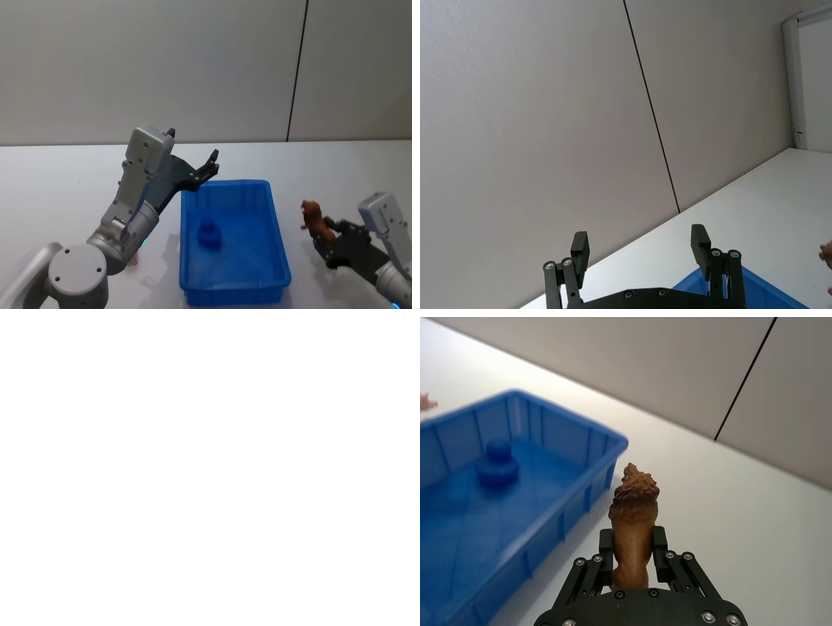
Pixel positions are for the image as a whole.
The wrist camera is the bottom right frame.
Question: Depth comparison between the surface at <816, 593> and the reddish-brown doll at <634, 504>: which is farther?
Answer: The surface at <816, 593>.

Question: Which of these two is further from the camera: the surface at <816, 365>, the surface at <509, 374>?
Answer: The surface at <509, 374>.

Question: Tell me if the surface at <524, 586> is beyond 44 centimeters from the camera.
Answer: No.

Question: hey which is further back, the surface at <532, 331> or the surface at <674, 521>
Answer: The surface at <532, 331>.

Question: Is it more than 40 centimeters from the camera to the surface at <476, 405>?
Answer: No.

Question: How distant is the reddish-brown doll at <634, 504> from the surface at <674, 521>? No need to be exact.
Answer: ~17 centimeters.

